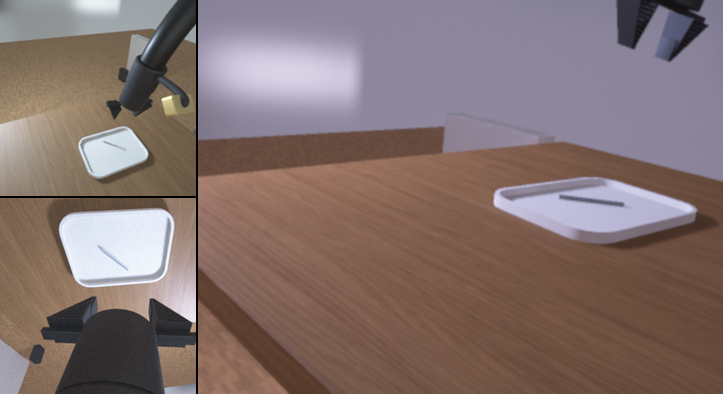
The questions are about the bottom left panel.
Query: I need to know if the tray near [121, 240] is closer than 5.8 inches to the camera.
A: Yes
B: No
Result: B: No
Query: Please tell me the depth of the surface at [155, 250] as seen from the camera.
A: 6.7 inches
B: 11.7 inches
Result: B: 11.7 inches
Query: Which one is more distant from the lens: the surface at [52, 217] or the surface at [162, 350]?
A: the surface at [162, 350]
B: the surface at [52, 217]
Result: A: the surface at [162, 350]
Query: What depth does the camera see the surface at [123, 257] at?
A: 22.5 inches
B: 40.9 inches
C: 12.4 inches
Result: C: 12.4 inches
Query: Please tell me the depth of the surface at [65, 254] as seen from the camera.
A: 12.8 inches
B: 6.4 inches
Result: A: 12.8 inches
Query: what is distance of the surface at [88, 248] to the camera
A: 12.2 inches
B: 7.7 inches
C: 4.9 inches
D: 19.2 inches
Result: A: 12.2 inches
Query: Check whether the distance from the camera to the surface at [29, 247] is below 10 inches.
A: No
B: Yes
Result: A: No
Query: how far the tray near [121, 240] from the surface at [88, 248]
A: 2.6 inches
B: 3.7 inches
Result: A: 2.6 inches
